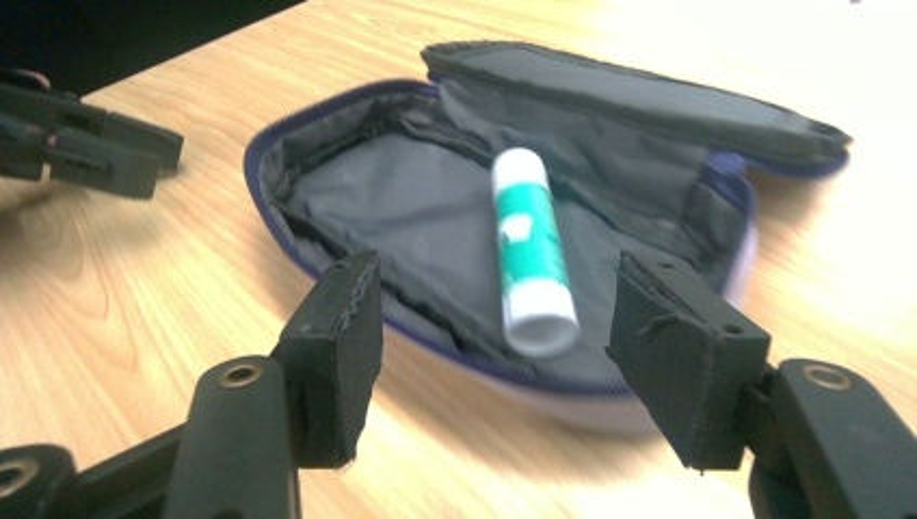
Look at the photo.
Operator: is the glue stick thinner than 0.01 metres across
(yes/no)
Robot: no
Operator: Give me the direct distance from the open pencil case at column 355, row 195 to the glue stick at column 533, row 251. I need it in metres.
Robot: 0.112
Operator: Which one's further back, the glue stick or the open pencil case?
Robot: open pencil case
